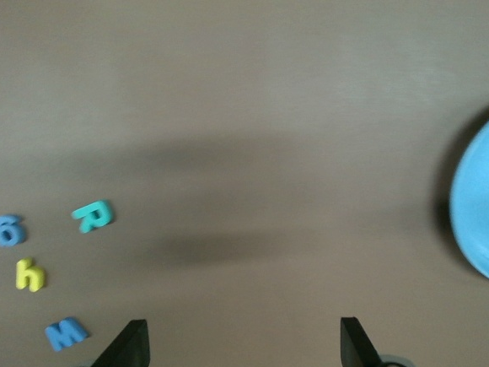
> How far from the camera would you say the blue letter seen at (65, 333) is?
It's 36.3cm away.
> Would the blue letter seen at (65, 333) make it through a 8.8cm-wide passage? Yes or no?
yes
